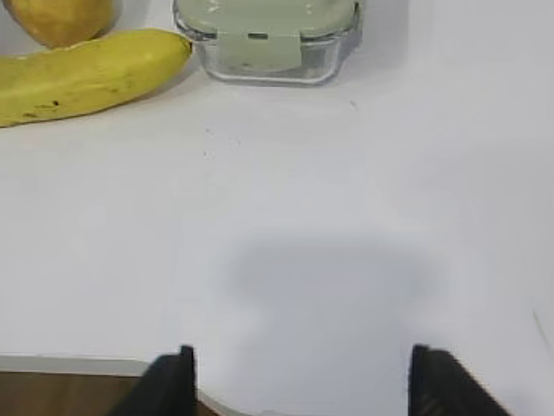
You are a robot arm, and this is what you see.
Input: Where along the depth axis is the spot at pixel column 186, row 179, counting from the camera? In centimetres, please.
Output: 41.8 cm
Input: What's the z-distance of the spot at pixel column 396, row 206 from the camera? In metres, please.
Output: 0.394 m
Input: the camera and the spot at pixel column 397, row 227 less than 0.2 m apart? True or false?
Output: False
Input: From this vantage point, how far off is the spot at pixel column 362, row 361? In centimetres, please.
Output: 33.9 cm
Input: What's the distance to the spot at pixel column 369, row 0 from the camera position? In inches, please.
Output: 19.9 in
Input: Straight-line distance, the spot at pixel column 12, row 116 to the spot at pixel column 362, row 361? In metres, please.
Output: 0.249 m
